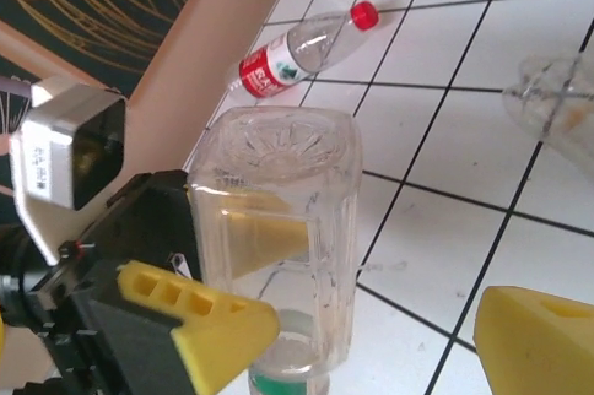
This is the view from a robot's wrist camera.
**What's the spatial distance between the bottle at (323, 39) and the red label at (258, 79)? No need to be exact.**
99 mm

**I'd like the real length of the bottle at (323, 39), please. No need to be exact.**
220 mm

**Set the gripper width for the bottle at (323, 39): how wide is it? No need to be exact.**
62 mm

